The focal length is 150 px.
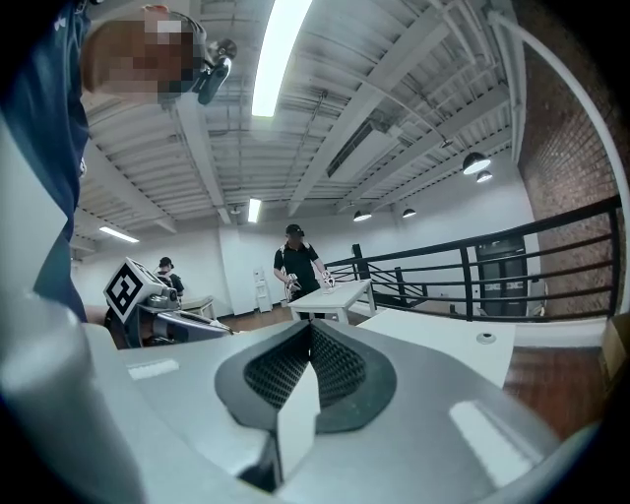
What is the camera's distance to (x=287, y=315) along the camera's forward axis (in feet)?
11.615

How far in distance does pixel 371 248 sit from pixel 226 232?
16.758 ft

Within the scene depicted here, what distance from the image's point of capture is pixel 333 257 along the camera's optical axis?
4978 millimetres

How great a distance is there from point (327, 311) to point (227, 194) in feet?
11.086

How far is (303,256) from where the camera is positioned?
70.88 inches

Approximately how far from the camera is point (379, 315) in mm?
692

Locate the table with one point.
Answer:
[443, 335]

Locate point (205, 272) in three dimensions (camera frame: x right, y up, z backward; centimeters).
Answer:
(-302.8, -69.7, -357.9)

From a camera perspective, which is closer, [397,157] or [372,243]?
[397,157]

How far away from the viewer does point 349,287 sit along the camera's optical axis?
58.93 inches

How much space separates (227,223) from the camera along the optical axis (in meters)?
3.919

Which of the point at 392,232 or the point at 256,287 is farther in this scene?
the point at 392,232

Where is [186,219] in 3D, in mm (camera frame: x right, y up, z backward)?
(-3722, 823, -3525)

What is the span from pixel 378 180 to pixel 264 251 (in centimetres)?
368.3

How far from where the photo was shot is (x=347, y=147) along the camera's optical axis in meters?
2.212

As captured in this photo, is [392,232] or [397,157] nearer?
[397,157]

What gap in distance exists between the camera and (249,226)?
164.10 inches

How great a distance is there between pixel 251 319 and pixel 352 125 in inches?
177.62
